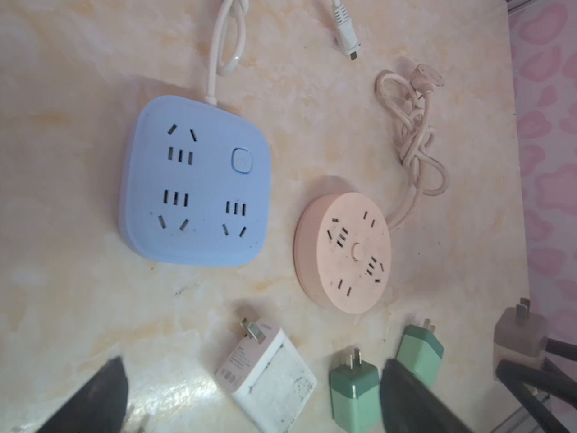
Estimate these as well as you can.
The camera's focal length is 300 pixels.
What is the depth value of the blue square strip located at (196, 182)? I need it in cm.
Answer: 19.0 centimeters.
Which way should the end effector shift to line up with the blue square strip located at (196, 182), left or right?
Answer: Left.
In the gripper frame, what's the up/down move from the current aim to the blue square strip located at (196, 182)? I need it in cm.
Answer: 1.4 centimeters up.
